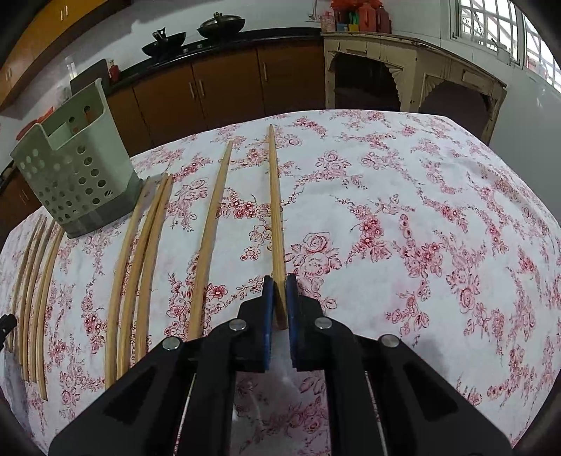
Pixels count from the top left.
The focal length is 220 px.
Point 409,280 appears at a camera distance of 125mm.
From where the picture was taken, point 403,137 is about 260mm away.
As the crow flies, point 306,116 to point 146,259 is 291mm.
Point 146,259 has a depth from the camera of 149mm.
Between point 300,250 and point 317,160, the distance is 117mm.
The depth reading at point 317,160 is 222mm.
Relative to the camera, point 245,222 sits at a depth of 170mm.
